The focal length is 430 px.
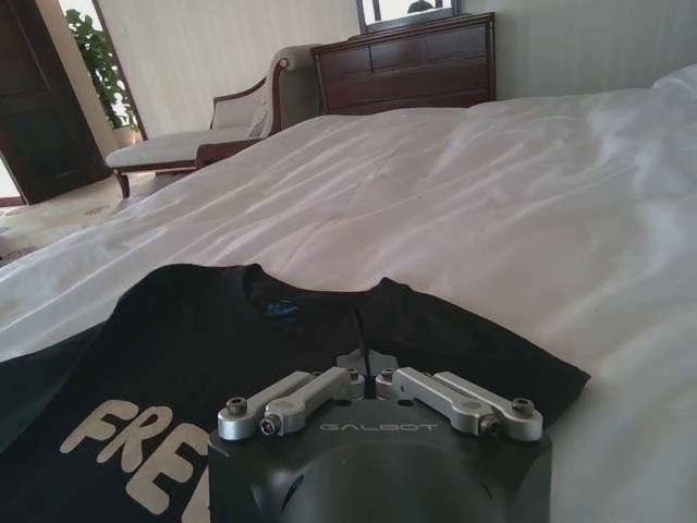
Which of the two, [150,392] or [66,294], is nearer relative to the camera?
[150,392]

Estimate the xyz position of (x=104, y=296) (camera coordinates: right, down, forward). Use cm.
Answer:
(-29.5, 3.8, 52.0)

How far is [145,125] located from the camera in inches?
163.58

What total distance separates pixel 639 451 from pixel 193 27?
415.6 centimetres

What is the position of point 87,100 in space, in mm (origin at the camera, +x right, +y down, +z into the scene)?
(-2710, -1747, 4460)

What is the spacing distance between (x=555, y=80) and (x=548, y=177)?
2783mm

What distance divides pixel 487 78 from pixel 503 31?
563 millimetres

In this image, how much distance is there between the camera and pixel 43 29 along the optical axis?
159.60 inches

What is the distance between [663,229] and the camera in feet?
1.413

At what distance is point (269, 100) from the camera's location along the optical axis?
284.8cm

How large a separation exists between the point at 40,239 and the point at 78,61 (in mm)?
2352

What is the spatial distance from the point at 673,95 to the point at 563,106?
219 mm

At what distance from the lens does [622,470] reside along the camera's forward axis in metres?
0.235

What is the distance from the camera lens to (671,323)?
32.1cm

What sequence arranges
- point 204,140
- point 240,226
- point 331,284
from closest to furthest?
point 331,284
point 240,226
point 204,140

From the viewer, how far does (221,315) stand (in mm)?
413

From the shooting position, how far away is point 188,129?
4.020m

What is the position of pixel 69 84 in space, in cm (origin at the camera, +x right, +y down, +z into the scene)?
(-279.8, -184.9, 429.2)

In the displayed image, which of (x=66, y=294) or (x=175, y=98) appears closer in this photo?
(x=66, y=294)

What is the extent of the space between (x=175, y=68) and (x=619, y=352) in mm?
4254

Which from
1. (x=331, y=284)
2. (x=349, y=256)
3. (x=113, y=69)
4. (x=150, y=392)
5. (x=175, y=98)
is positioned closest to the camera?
(x=150, y=392)

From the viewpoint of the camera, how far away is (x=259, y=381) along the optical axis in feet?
1.082

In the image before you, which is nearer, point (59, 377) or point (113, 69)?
point (59, 377)
